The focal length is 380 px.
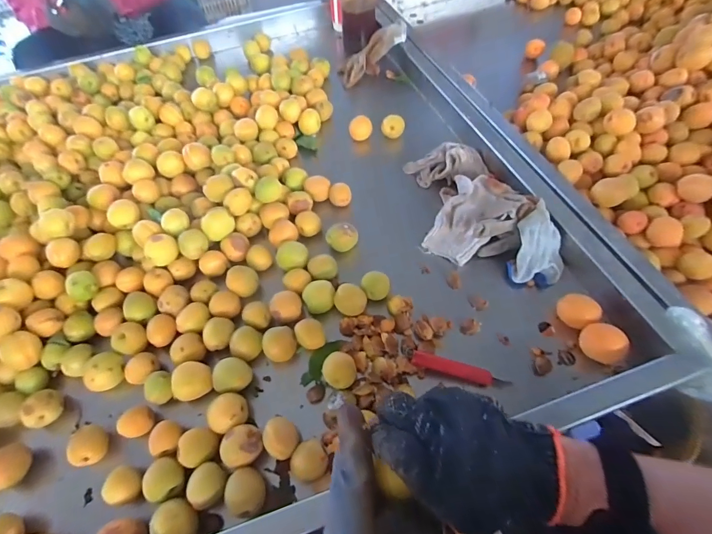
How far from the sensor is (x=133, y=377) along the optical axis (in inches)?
18.40

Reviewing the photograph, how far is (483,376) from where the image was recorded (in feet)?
1.538

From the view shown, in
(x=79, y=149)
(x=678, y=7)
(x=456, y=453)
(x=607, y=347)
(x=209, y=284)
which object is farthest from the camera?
(x=678, y=7)

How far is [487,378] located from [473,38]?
1.085 meters

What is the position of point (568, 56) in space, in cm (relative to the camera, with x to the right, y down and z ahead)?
(45.7, -45.9, 83.2)

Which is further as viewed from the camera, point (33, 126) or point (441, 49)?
point (441, 49)

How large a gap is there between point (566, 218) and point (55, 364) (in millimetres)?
728

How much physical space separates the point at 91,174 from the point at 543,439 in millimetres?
802

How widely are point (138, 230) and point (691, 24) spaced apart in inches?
43.41

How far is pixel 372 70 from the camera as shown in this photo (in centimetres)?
85.8

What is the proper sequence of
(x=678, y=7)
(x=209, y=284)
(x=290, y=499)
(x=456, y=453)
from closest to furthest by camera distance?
(x=456, y=453)
(x=290, y=499)
(x=209, y=284)
(x=678, y=7)

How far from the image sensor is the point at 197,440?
421mm

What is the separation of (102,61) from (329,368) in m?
0.974

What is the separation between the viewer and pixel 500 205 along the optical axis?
55.9 cm

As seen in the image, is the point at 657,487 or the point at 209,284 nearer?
the point at 657,487

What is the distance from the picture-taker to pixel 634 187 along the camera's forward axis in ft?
1.900

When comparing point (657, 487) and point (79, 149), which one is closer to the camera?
point (657, 487)

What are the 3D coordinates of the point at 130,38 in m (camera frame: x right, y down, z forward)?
(-0.707, -0.714, 1.101)

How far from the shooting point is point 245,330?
492 mm

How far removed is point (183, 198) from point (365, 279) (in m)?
0.345

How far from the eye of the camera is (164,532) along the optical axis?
372 millimetres

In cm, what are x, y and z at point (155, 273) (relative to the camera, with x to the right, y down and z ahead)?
(-29.3, 0.9, 53.3)

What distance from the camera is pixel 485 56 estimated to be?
1.120 m
